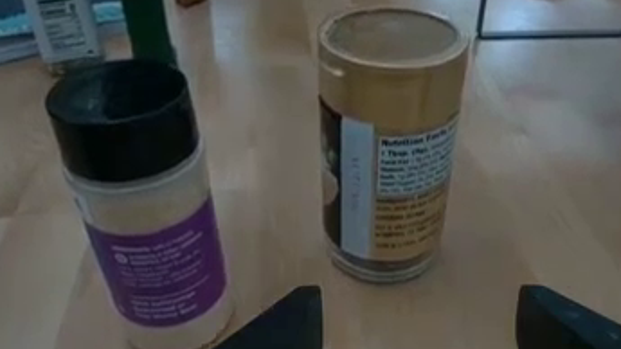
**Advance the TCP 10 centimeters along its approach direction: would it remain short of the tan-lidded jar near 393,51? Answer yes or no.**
Yes

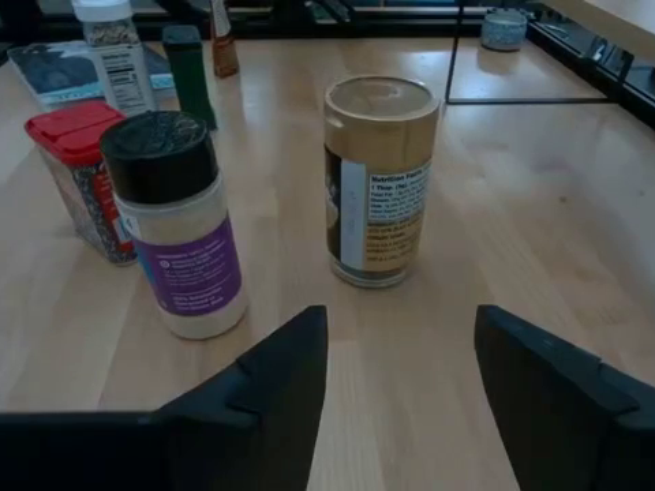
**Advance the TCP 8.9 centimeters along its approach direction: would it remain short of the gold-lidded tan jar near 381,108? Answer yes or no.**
Yes

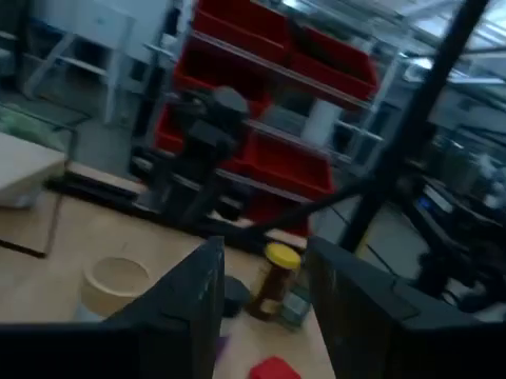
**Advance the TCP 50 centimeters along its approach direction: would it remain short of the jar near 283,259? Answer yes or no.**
No

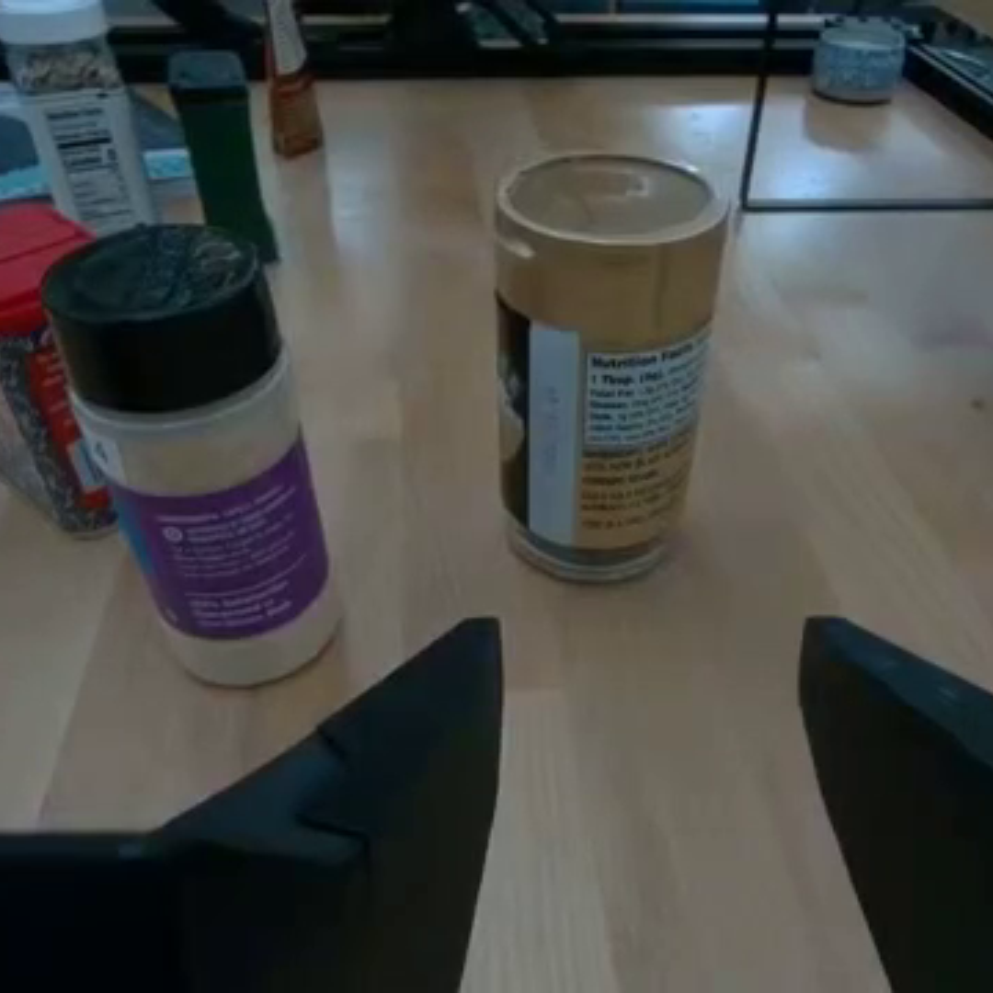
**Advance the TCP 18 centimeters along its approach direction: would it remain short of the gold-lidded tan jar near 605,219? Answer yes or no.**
No

